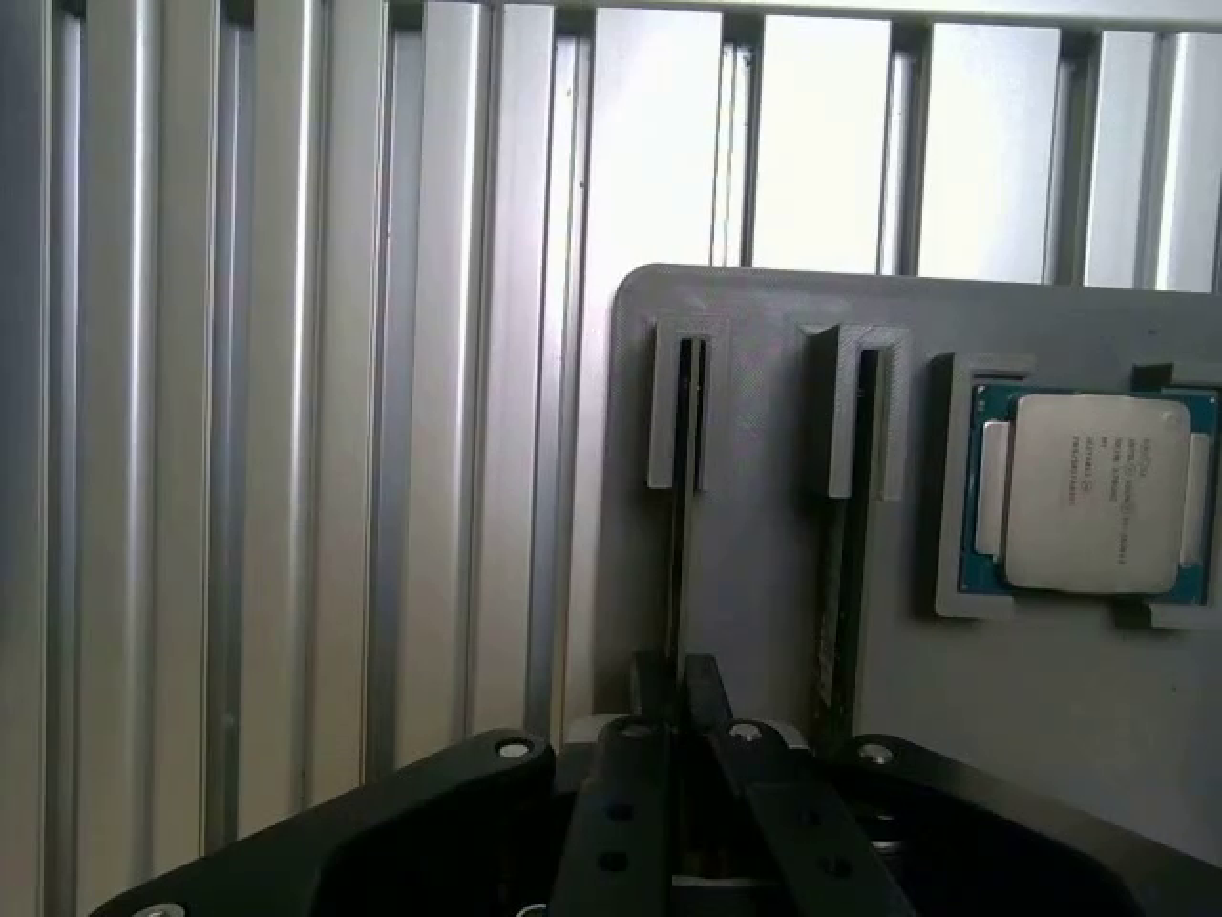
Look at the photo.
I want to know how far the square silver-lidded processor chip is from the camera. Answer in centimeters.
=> approx. 15.9 centimeters
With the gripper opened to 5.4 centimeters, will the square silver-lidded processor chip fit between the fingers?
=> yes
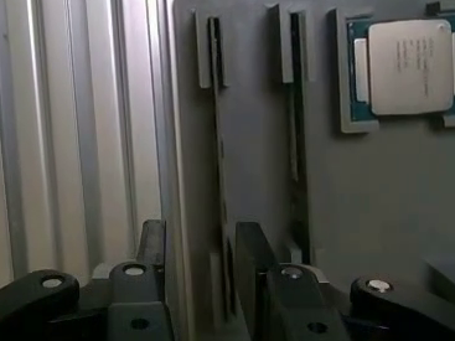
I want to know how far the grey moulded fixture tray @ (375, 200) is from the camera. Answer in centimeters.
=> approx. 23.8 centimeters
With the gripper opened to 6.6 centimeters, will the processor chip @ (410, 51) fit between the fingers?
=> yes
